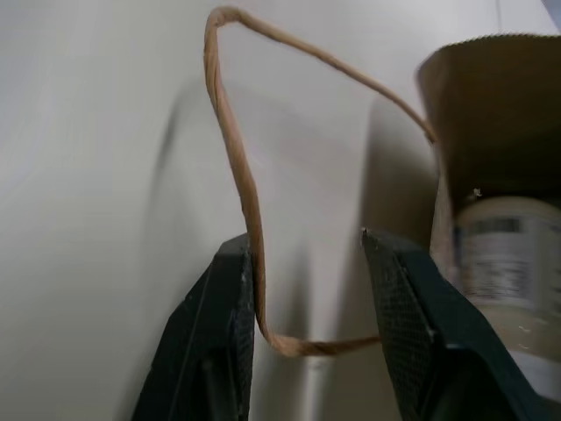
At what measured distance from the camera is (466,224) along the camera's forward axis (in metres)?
0.141

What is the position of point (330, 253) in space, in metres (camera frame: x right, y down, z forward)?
(0.021, 0.017, 0.138)

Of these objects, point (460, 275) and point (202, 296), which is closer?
point (202, 296)

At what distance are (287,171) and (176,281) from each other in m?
0.059

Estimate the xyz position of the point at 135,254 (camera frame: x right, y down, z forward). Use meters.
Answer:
(-0.040, 0.012, 0.096)

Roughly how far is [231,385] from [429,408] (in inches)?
1.44

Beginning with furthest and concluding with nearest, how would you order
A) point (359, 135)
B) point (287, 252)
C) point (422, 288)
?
point (359, 135)
point (287, 252)
point (422, 288)

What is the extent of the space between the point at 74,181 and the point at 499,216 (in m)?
0.154

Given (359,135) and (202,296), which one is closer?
(202,296)

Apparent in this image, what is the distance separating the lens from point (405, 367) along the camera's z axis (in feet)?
0.224

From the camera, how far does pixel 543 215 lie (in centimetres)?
13.9

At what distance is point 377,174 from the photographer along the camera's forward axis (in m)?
0.173

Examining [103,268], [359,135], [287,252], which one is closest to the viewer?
[103,268]

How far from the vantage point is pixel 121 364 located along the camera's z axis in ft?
0.285

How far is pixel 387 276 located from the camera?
78mm

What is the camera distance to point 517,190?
0.148 meters

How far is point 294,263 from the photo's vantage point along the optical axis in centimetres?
12.5

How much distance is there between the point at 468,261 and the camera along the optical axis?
13.8 centimetres

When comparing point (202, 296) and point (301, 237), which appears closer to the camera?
point (202, 296)

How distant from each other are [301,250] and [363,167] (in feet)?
0.202

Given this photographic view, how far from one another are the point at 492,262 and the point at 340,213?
6.1 centimetres

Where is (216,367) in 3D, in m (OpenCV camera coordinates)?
(-0.011, 0.027, 0.060)

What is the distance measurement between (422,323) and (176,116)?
0.093 metres
